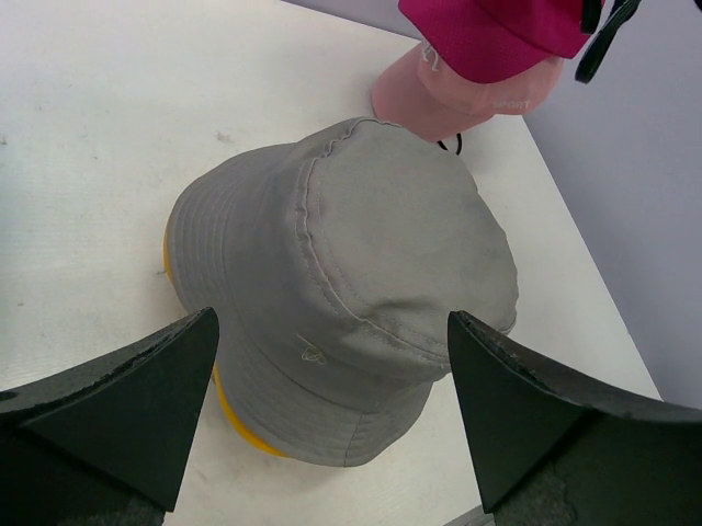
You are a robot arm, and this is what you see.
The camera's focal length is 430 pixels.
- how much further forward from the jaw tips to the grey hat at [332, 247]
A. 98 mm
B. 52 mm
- B.
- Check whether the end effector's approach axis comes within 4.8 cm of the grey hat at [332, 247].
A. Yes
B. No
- A.
